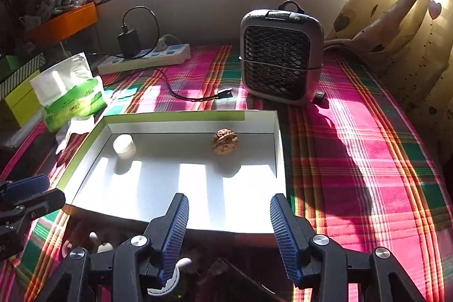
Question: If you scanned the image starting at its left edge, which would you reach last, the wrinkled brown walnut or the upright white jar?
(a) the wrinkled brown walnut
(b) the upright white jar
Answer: (a)

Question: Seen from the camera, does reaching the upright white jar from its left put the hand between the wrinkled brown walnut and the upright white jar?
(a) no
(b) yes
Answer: (a)

